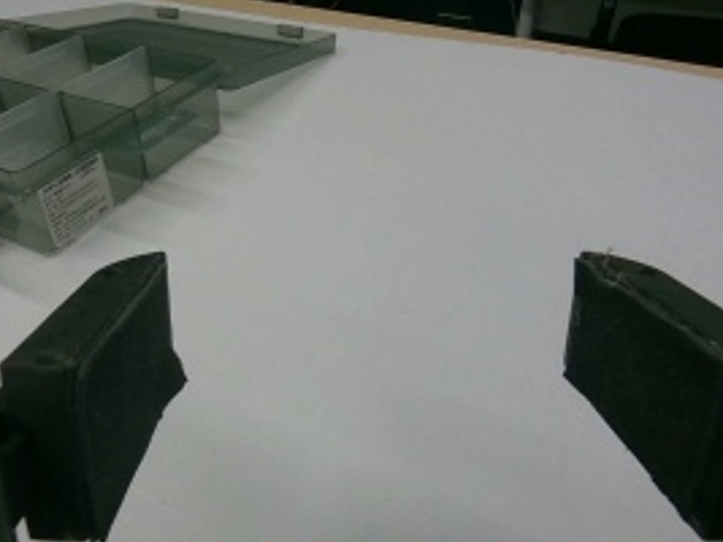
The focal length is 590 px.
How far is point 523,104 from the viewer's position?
0.359m

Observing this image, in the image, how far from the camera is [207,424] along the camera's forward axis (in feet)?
0.597

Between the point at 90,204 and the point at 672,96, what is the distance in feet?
1.119

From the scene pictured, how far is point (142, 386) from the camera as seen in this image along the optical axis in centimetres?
8.0

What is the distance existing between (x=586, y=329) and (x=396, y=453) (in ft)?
0.311

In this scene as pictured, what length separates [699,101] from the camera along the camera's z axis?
367mm

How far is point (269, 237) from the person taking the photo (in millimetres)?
253

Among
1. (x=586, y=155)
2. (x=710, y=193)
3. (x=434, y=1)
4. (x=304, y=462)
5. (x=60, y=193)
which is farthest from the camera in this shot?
(x=434, y=1)

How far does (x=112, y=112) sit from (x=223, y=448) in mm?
167

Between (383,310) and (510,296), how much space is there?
0.050 metres

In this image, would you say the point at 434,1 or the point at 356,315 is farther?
the point at 434,1

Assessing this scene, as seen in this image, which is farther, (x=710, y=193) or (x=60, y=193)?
(x=710, y=193)

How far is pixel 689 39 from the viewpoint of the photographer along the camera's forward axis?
1.066m

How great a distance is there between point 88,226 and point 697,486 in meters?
0.238

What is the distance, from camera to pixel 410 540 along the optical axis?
0.518ft

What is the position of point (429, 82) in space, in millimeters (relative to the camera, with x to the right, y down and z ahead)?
(43, -122, 380)

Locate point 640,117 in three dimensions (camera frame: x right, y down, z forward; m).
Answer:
(0.160, -0.088, 0.346)

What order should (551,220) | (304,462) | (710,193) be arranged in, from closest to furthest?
(304,462) → (551,220) → (710,193)

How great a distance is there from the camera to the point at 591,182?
294 millimetres

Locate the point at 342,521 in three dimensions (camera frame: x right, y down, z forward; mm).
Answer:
(-5, 68, 161)

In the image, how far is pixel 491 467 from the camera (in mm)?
175

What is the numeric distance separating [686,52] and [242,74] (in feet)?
3.125

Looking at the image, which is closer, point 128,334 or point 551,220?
point 128,334
